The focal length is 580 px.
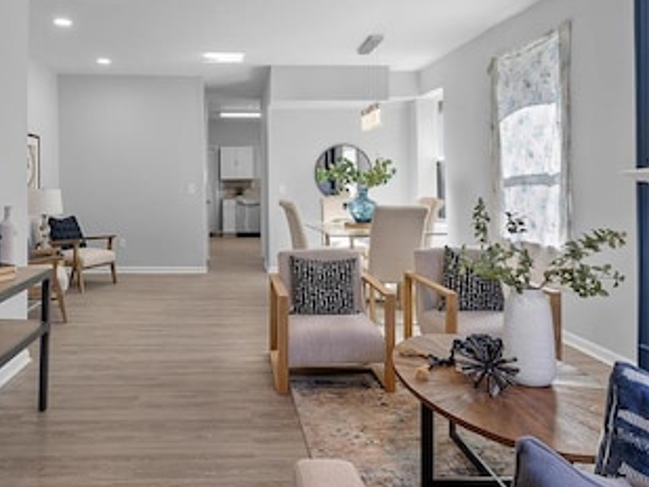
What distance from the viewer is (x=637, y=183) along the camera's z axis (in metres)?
3.87

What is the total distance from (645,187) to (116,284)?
5.44 meters

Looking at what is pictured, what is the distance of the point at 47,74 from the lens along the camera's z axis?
263 inches

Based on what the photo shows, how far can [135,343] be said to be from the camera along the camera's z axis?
449 centimetres

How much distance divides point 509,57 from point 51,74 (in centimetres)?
535

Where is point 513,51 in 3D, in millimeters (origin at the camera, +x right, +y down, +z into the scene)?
(1660, -1743, 5317)

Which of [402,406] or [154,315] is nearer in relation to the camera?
[402,406]

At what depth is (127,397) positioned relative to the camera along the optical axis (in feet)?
11.1

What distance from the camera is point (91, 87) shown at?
23.6 feet

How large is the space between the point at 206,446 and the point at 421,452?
98 centimetres

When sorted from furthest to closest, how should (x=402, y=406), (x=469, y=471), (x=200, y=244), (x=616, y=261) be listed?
(x=200, y=244)
(x=616, y=261)
(x=402, y=406)
(x=469, y=471)

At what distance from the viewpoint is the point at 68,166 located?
7294mm

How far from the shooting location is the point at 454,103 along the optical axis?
6769mm

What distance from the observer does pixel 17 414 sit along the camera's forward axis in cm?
308

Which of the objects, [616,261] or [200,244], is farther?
[200,244]

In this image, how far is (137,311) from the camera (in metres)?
5.52

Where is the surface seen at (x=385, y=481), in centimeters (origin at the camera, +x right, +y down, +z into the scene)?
(23, 96, 262)

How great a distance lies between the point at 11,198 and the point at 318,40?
3.53 m

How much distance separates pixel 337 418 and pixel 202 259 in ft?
16.3

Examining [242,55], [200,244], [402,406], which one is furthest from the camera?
[200,244]

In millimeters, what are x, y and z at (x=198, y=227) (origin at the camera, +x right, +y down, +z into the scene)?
(-1722, -228, 7720)

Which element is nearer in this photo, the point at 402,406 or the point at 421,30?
the point at 402,406

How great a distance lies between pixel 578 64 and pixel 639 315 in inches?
71.2
